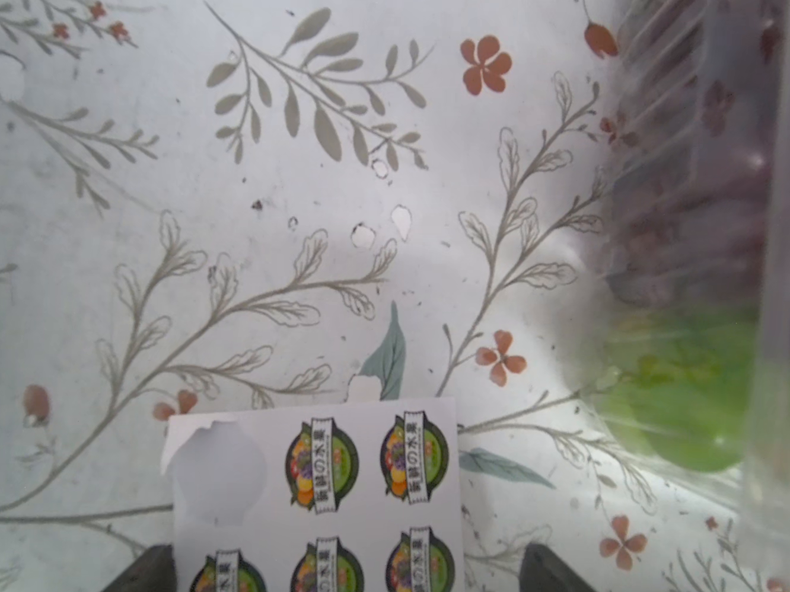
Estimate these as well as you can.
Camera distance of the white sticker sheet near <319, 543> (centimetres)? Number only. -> 9.9
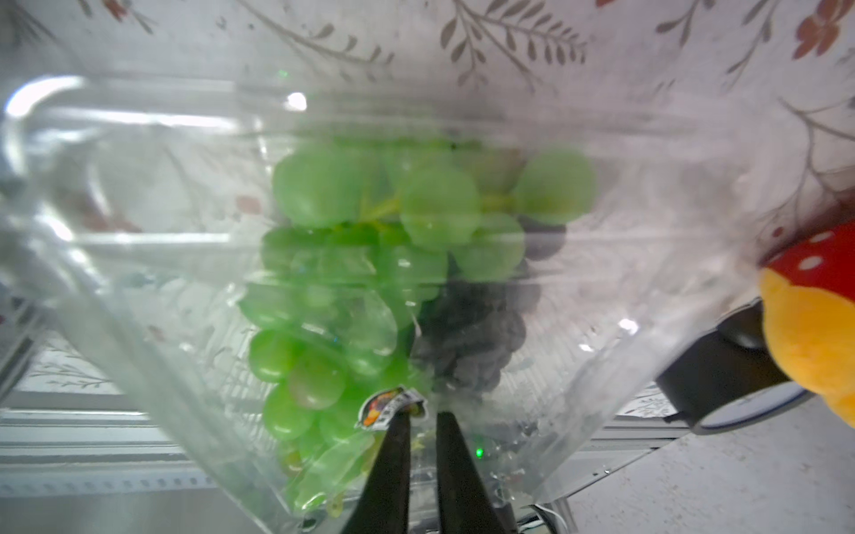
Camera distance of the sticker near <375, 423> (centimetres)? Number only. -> 10.2
